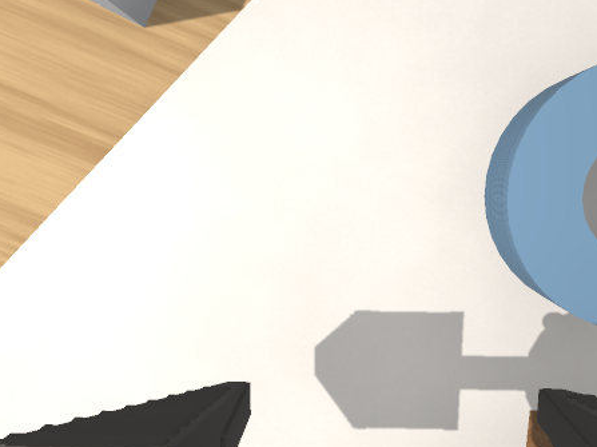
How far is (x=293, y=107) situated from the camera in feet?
0.441

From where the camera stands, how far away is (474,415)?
0.453 ft

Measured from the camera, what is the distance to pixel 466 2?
0.127 meters

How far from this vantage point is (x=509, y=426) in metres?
0.137

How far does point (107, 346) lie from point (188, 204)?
1.96 inches

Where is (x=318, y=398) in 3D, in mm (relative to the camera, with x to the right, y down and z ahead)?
(6, 53, 142)

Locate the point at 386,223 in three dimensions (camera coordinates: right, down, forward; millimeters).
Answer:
(26, 0, 135)

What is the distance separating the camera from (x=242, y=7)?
0.442 feet

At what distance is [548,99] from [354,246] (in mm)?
63

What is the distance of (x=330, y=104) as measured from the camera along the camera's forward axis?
0.437 feet

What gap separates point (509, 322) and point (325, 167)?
0.232ft

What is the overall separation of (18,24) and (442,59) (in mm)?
120

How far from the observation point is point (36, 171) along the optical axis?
14.5cm

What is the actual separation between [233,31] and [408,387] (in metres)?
0.115

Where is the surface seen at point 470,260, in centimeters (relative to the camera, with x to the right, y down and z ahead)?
(5.0, 1.1, 13.4)

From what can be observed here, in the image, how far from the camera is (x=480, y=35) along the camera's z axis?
0.418 feet

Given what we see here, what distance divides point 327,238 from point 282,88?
0.044m

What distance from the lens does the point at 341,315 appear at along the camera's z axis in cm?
13.9
